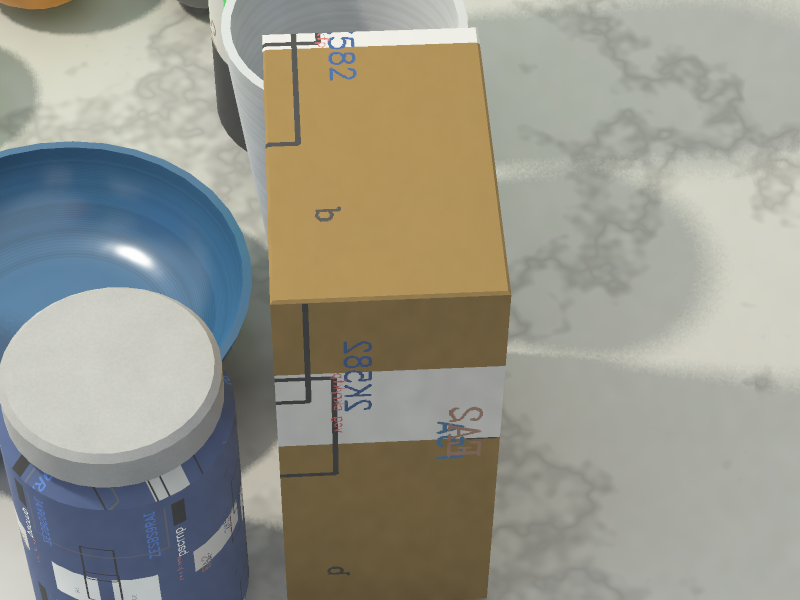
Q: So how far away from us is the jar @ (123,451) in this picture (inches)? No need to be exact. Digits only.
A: 22
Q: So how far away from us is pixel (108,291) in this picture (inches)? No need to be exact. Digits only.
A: 23
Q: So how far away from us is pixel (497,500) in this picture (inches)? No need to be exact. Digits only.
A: 27
